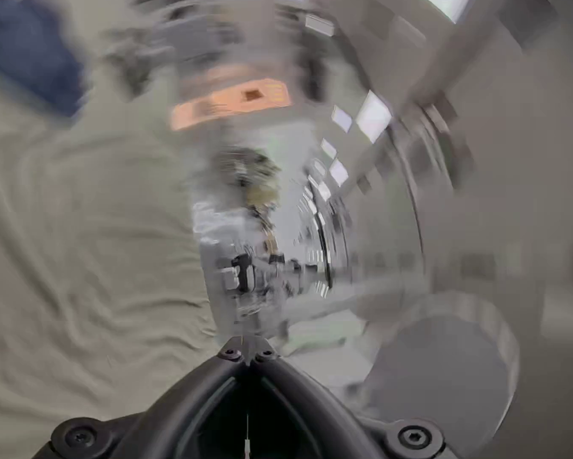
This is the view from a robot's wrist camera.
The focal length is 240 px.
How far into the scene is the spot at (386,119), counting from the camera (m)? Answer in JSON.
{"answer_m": 4.298}
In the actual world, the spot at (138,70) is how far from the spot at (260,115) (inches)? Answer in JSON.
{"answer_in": 284.0}
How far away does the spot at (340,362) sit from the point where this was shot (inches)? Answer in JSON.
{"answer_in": 128.6}
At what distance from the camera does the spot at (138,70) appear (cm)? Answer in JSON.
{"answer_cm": 63.9}
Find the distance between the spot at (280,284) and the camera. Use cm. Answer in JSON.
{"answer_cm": 432.5}
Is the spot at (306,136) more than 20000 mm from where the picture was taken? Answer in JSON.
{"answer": false}
